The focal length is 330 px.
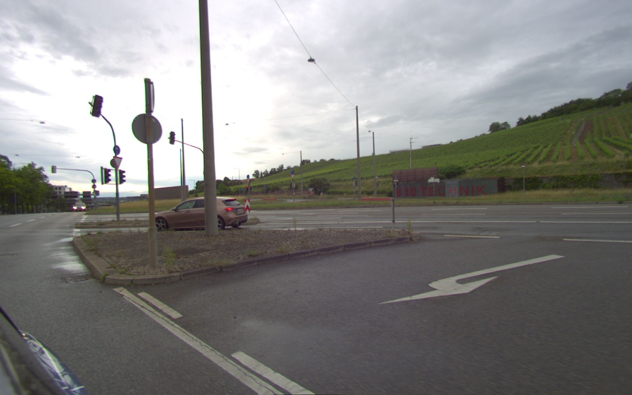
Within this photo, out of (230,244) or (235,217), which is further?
(235,217)

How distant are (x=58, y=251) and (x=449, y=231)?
39.7ft

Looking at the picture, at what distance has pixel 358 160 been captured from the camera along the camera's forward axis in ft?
136

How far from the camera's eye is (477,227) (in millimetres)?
11381

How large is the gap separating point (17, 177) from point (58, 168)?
3590 cm

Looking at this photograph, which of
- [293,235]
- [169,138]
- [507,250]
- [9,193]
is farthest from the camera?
[9,193]

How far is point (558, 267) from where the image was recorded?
19.3 feet

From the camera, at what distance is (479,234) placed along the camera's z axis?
10.1 metres

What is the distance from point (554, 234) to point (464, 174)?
55892 mm

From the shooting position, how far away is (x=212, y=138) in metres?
10.5

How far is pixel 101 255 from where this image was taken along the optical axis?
785 cm

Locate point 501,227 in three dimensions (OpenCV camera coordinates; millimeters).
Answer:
(6458, 1042, 11123)

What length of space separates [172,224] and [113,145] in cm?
905

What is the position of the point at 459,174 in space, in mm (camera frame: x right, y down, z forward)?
(27767, -3938, 61347)

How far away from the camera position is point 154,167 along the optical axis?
21.4 feet

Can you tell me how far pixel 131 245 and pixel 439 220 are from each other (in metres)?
11.9

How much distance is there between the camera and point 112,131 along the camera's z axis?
19607 mm

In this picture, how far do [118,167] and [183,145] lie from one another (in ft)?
82.6

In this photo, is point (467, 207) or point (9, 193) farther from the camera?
point (9, 193)

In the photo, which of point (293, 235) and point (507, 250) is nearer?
point (507, 250)

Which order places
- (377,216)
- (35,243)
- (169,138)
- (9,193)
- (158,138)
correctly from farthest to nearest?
1. (9,193)
2. (169,138)
3. (377,216)
4. (35,243)
5. (158,138)

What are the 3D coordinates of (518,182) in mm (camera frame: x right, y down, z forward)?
(32767, -2129, 51793)

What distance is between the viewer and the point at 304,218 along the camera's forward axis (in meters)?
18.2
